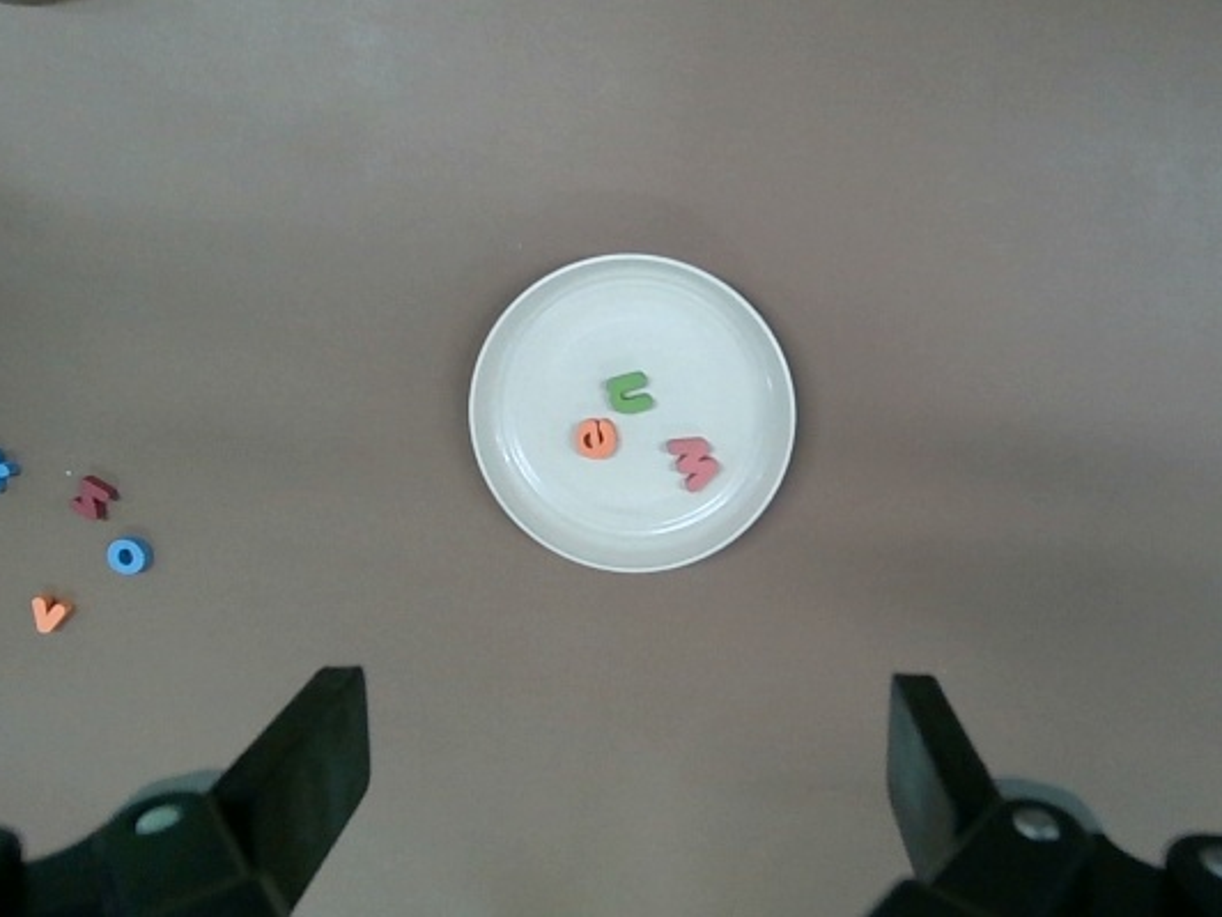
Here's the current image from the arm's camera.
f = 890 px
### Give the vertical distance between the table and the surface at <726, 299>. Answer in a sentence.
Its height is 19 mm.

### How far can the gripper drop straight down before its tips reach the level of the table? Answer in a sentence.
The tips are 401 mm up.

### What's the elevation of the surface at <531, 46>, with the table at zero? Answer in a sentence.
It's 0 mm up.

